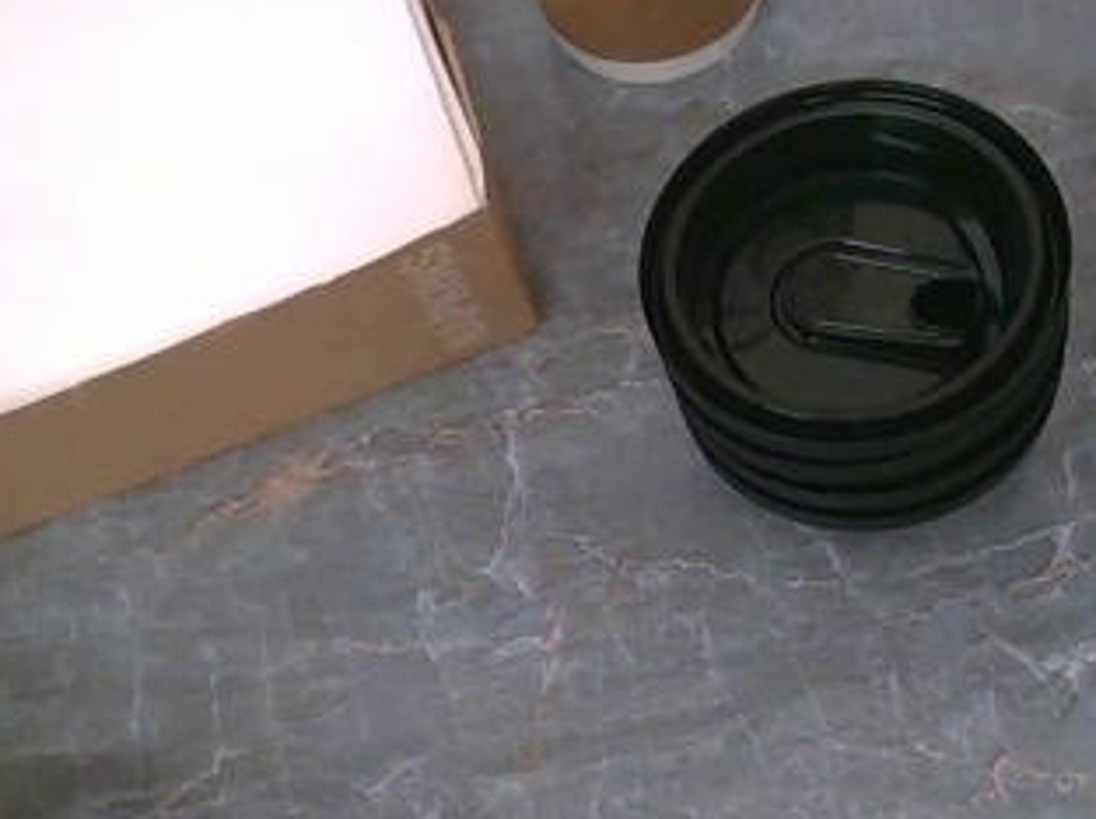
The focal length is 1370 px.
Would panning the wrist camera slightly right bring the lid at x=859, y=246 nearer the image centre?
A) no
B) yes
B
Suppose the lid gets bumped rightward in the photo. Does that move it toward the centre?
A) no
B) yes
A
